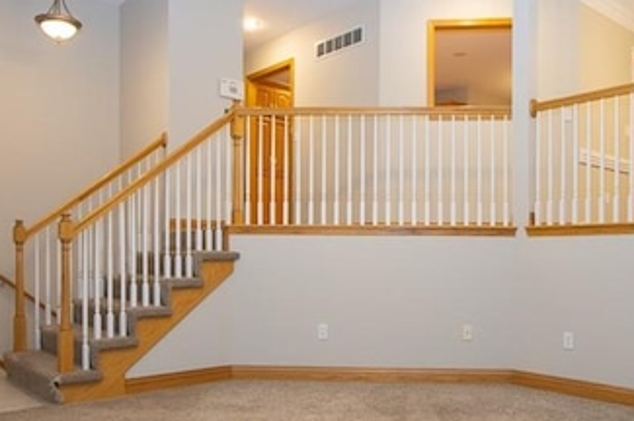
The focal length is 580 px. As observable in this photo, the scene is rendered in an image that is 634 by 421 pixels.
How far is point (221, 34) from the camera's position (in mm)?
6181

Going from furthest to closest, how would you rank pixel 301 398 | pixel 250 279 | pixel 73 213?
pixel 73 213 → pixel 250 279 → pixel 301 398

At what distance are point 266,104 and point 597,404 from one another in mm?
5641

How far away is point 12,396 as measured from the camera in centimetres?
423

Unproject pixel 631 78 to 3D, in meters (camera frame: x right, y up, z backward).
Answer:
(3.48, 1.45, -6.19)

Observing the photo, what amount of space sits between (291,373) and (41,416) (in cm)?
176

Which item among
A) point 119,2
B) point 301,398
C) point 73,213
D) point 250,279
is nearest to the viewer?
point 301,398

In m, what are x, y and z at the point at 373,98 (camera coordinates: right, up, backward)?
(0.61, 1.15, -6.08)

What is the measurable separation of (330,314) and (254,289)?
65 cm

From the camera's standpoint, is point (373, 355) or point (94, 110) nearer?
point (373, 355)

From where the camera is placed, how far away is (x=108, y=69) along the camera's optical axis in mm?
6665

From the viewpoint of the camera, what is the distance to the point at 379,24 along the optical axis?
242 inches

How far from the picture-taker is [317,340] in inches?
181

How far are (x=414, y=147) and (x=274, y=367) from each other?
2.09 metres

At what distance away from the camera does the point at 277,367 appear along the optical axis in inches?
182

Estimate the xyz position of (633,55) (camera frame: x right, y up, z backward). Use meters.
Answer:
(3.51, 1.71, -6.22)

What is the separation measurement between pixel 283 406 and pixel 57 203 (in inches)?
149

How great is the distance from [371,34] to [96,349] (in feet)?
13.5

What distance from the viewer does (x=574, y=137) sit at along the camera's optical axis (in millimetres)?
4107

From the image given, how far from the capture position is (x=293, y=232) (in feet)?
15.4

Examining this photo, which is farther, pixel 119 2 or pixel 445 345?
pixel 119 2

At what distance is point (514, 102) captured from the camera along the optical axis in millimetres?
4484

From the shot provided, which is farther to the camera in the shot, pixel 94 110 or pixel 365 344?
pixel 94 110
